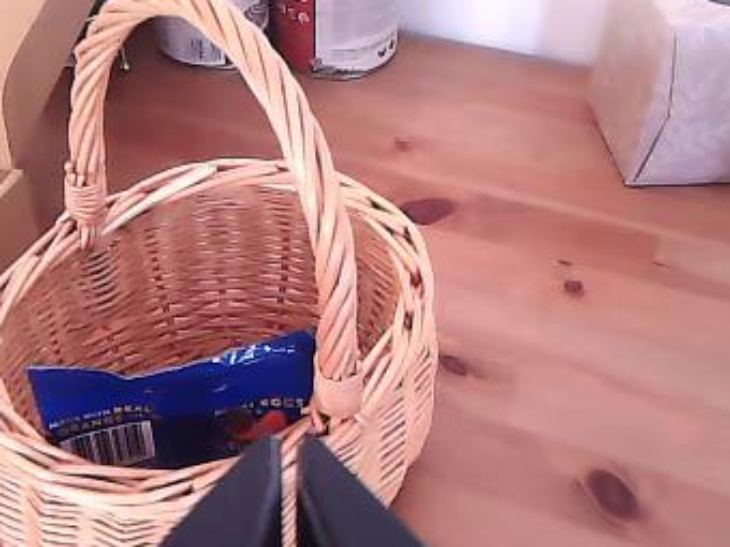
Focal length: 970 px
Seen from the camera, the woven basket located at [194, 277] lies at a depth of 51.7 cm.
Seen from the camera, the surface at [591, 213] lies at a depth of 66.2 cm.
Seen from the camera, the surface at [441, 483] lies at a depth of 49.9 cm.
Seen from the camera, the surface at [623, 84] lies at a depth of 68.3 cm.
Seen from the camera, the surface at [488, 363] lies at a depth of 56.0 cm.
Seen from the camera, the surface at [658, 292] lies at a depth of 61.1 cm.
